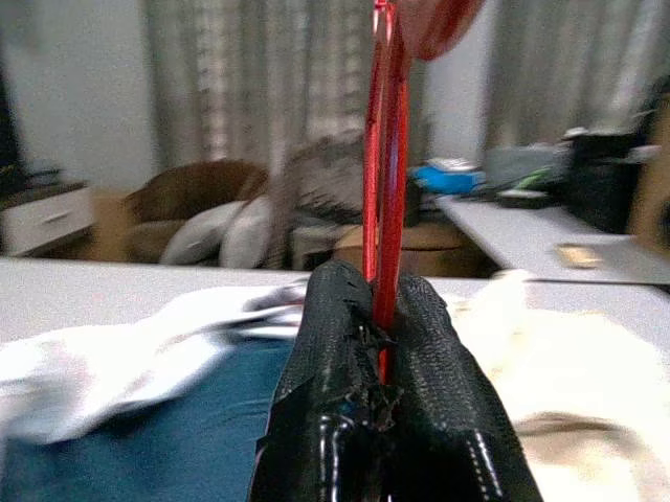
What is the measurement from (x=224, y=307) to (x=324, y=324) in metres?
0.317

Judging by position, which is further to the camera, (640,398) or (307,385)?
(640,398)

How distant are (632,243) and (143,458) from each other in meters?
1.027

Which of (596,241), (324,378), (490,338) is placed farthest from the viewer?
(596,241)

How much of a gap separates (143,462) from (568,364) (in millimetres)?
327

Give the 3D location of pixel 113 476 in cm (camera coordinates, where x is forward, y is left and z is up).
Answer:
(27.8, 14.4, -15.1)

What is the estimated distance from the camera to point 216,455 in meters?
0.251

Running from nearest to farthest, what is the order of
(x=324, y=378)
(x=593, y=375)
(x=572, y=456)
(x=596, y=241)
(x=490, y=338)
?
(x=324, y=378)
(x=572, y=456)
(x=593, y=375)
(x=490, y=338)
(x=596, y=241)

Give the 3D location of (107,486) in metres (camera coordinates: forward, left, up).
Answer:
(0.272, 0.145, -0.154)

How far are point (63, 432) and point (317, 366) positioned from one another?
0.296 m

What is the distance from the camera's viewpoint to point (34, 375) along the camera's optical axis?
25.8 cm

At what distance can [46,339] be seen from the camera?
0.275 m

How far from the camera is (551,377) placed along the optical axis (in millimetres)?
314

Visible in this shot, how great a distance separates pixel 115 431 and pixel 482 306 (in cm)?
35.2

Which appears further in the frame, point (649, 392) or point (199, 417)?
point (649, 392)

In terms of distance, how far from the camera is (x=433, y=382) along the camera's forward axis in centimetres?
6.1

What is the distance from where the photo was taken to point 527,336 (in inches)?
15.27

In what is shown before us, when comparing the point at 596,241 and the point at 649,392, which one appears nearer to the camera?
the point at 649,392

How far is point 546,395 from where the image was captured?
11.20 inches

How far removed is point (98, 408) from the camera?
280 millimetres

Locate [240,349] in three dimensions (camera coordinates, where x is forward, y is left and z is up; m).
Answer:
(0.328, 0.071, -0.079)

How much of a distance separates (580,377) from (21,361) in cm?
38.9

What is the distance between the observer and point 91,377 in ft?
0.900
